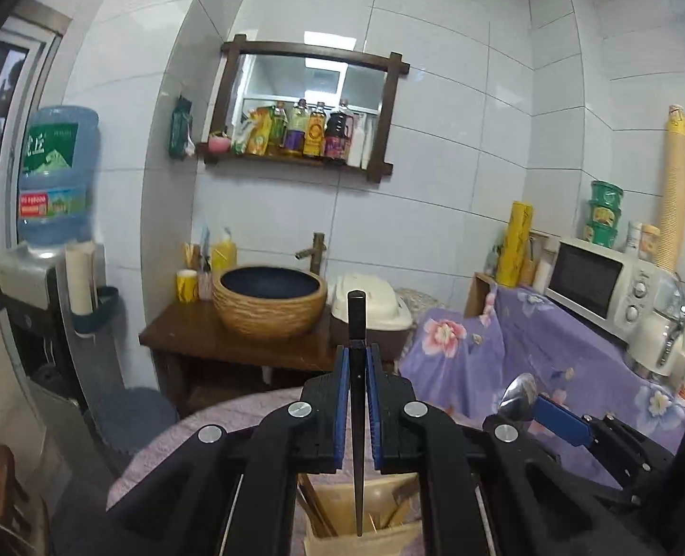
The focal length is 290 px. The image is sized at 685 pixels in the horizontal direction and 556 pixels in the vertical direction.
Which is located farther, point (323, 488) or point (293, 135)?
point (293, 135)

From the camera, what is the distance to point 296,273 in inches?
42.70

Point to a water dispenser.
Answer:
(53,179)

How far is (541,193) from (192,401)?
166.2cm

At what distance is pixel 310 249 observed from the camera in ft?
3.518

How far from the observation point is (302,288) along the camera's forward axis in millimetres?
1044

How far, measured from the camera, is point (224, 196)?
1089 mm

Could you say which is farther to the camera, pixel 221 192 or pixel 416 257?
pixel 416 257

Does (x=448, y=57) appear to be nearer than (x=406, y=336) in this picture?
No

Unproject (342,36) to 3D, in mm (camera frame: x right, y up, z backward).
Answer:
(-19, 1031, -927)

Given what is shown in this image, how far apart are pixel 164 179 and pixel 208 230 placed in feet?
1.151

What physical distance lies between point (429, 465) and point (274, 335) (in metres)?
0.812

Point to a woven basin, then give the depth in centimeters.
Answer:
(271, 302), 78.1 centimeters

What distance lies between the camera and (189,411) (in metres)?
0.816

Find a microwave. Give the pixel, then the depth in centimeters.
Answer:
(599, 283), 66.6 centimeters

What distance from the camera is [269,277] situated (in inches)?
42.62

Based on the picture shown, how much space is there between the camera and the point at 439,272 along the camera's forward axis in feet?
4.210

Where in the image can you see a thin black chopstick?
(357, 416)

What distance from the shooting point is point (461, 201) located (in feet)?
3.917

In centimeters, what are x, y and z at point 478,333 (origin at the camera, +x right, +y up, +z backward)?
(44.6, -18.4, -87.6)

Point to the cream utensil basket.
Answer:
[357, 549]

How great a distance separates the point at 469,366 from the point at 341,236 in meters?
0.706
